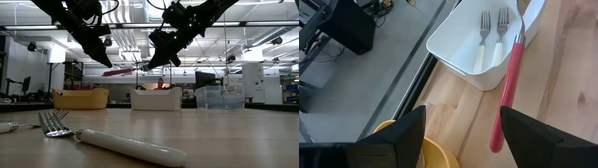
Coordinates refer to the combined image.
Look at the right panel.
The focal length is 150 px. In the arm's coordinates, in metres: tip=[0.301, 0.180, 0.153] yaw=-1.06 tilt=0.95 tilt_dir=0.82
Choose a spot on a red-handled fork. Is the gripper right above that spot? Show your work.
Red-handled fork: pixel (508, 98)
Going straight down, the gripper lands at: (497, 145)
Offset right in the image ≈ 0.031 m
Offset up in the image ≈ 0.018 m
Image right, in the arm's axes = (cos(yaw), sin(yaw)) = (cos(-1.06), sin(-1.06)) = (0.489, -0.872)
Image up, in the arm's axes = (-sin(yaw), cos(yaw)) = (0.872, 0.489)
Move = offset right × image right + offset up × image up = 0.031 × (0.489, -0.872) + 0.018 × (0.872, 0.489) = (0.031, -0.018) m
Goal = tip + move = (0.301, 0.180) + (0.031, -0.018) = (0.332, 0.162) m
Length of the move = √(0.031² + (-0.018)²) = 0.036 m
Lined up (within 0.02 m)? 0.036 ≥ 0.02, so no
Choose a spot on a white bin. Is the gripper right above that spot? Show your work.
White bin: pixel (462, 42)
Going straight down, the gripper lands at: (497, 145)
Offset right in the image ≈ -0.038 m
Offset up in the image ≈ 0.221 m
Image right, in the arm's axes = (cos(yaw), sin(yaw)) = (cos(-1.06), sin(-1.06)) = (0.489, -0.872)
Image up, in the arm's axes = (-sin(yaw), cos(yaw)) = (0.872, 0.489)
Move = offset right × image right + offset up × image up = -0.038 × (0.489, -0.872) + 0.221 × (0.872, 0.489) = (0.174, 0.141) m
Goal = tip + move = (0.301, 0.180) + (0.174, 0.141) = (0.475, 0.321) m
Length of the move = √(0.174² + 0.141²) = 0.224 m
Lined up (within 0.02 m)? 0.224 ≥ 0.02, so no
